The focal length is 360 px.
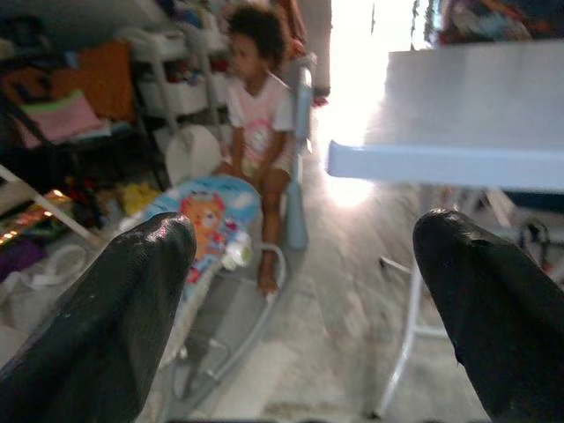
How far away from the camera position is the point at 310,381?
91.6cm

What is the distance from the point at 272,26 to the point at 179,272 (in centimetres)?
117.0

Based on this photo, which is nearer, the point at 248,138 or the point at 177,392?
the point at 177,392

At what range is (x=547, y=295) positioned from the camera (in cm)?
6.1

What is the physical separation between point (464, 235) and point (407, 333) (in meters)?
0.893

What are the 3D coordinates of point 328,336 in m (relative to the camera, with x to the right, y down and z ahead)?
(0.129, 0.365, 1.033)

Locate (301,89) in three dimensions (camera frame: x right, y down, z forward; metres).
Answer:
(0.055, -0.375, 1.095)

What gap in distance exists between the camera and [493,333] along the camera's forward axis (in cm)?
6.8

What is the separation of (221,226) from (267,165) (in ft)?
0.948

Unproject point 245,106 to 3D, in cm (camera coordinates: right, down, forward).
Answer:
(-13.7, -37.1, 126.0)

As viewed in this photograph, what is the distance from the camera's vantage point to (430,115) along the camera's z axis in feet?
1.487

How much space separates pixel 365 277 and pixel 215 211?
55.7 cm

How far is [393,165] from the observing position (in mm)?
378

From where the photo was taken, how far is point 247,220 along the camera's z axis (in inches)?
41.26

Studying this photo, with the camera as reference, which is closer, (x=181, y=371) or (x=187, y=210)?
(x=181, y=371)

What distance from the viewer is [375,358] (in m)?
0.966

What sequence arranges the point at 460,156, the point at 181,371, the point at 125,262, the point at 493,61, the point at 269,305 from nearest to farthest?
1. the point at 125,262
2. the point at 460,156
3. the point at 493,61
4. the point at 181,371
5. the point at 269,305

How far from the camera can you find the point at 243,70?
1149 mm

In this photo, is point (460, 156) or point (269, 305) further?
point (269, 305)

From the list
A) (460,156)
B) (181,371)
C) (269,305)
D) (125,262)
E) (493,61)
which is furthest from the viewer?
(269,305)

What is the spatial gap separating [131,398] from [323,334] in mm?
1036

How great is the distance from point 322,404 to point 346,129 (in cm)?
72.0

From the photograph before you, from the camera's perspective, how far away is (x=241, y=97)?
1.257 meters
